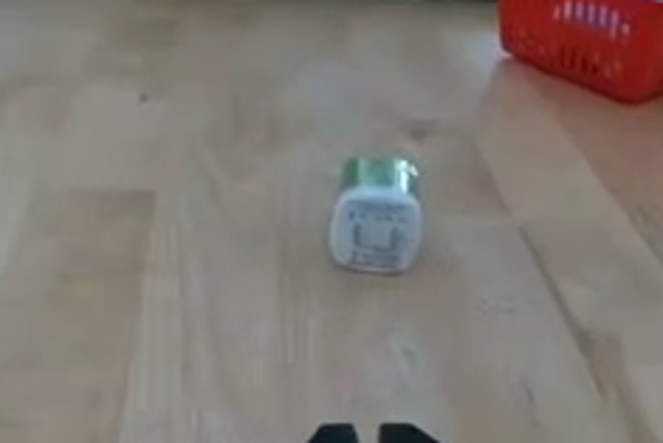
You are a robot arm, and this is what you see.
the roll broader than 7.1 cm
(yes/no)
no
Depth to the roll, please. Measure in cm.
31.4
